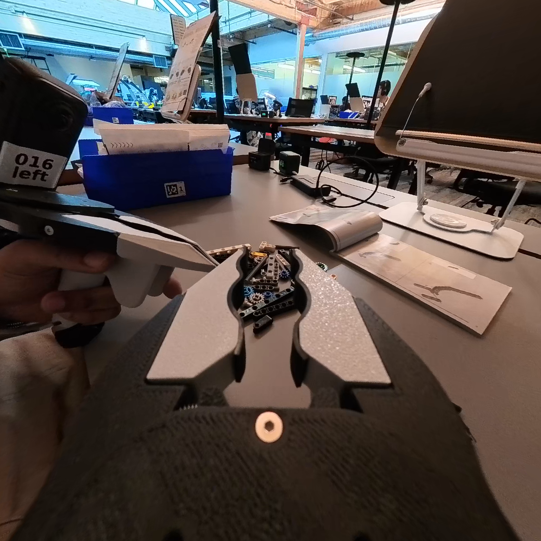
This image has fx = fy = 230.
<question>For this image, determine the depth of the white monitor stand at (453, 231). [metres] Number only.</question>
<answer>0.430</answer>
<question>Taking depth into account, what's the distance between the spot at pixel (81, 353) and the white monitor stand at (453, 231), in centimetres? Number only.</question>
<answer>59.0</answer>
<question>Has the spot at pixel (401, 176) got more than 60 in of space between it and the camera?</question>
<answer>Yes.</answer>
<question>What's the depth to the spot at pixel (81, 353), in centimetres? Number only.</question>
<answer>21.9</answer>
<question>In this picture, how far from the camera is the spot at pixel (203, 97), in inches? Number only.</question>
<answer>177.2</answer>
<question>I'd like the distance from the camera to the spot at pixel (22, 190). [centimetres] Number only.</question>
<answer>16.9</answer>
